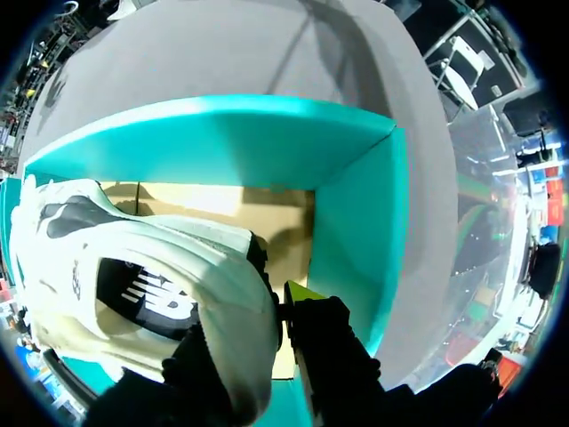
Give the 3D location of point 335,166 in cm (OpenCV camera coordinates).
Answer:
(3.7, -3.0, 11.6)

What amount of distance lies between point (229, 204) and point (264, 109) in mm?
143

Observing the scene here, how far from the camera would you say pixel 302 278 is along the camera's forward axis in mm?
199

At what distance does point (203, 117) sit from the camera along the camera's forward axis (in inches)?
2.48

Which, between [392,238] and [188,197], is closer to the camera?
[392,238]

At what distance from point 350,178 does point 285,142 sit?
48 mm

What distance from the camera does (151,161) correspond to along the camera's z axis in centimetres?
11.3

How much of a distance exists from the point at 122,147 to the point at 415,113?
1.216 feet

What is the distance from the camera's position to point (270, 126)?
2.82 inches

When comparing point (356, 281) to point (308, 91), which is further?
point (308, 91)

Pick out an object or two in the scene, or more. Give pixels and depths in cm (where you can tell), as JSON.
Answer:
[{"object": "brown cardboard floor", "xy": [268, 214], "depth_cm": 19.6}, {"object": "cream-white sneaker", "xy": [179, 258]}, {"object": "teal wall", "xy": [268, 143], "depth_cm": 8.9}]

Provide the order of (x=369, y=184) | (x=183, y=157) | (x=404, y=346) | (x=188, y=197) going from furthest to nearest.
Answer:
(x=404, y=346) → (x=188, y=197) → (x=183, y=157) → (x=369, y=184)

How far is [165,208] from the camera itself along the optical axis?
0.189 meters

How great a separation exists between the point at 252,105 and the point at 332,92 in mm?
207

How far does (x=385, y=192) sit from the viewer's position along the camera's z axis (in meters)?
0.072

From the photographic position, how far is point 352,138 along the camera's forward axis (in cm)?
7.4

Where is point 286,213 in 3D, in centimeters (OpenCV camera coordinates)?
(0.9, 0.0, 19.7)

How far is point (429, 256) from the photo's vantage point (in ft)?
0.705
